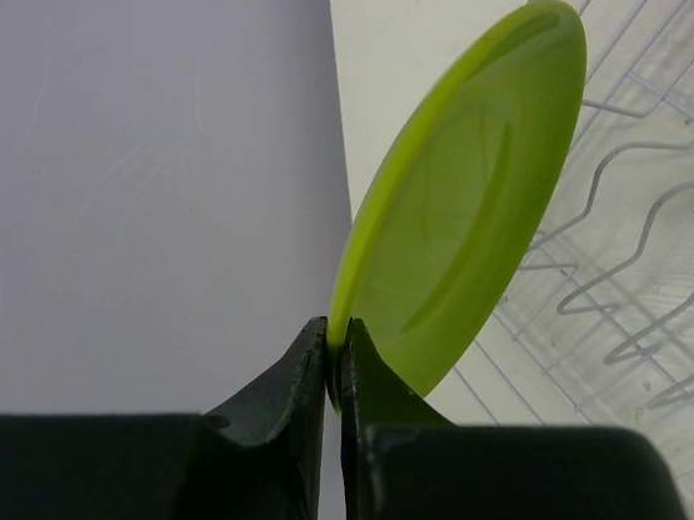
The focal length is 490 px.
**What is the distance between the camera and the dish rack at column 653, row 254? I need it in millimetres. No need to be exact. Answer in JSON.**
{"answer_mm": 273}

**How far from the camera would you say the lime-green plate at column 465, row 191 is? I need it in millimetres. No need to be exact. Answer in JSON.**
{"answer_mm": 189}

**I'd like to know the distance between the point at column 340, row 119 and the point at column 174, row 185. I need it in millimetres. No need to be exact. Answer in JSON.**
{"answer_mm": 171}

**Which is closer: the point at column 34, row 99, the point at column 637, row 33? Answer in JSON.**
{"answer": "point at column 637, row 33"}

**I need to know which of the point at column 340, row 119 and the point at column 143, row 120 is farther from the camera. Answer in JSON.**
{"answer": "point at column 340, row 119"}

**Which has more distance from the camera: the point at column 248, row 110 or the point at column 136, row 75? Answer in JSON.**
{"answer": "point at column 248, row 110"}

